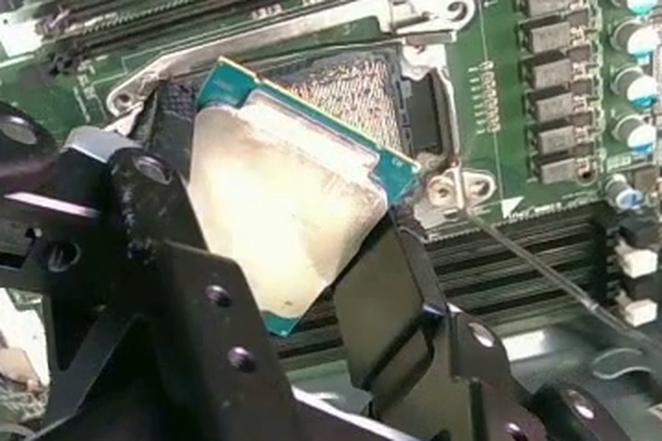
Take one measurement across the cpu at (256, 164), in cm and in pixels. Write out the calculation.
Real span ≈ 4.4 cm
Edges: (198, 109), (352, 255)
Span in the image = √((352 - 198)² + (255 - 109)²) = 212 px
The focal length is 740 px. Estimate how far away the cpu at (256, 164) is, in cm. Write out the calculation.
Depth = focal length · real span / span in the image = 740 · 4.4 / 212 = 15.4 cm
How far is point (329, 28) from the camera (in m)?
0.196
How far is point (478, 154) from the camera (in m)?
0.216
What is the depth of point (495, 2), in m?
0.192
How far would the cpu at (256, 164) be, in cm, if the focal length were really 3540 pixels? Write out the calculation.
Depth = focal length · real span / span in the image = 3540 · 4.4 / 212 = 73.5 cm
